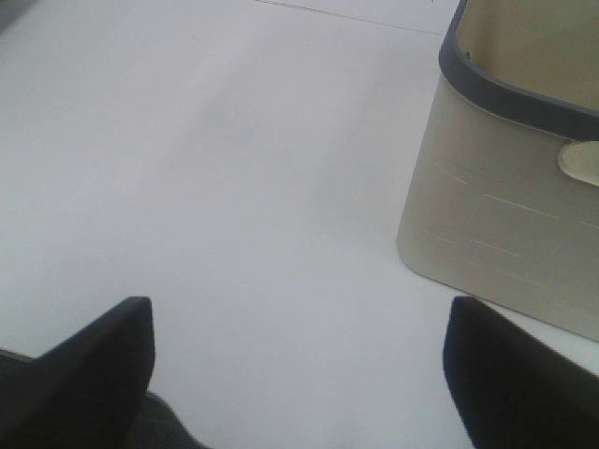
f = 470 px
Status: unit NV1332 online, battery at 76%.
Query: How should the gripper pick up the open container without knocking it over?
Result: Grip its rim gently and lift straight up.
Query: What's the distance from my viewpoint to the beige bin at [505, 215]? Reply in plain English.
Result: 12.5 inches or so.
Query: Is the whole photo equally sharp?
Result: No, the dark shapes along the bottom edge look blurrier than the container.
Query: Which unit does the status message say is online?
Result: NV1332
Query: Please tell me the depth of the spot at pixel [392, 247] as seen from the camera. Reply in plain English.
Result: About 17.3 inches.
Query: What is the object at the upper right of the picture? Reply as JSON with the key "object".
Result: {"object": "open beige container with a dark rim"}
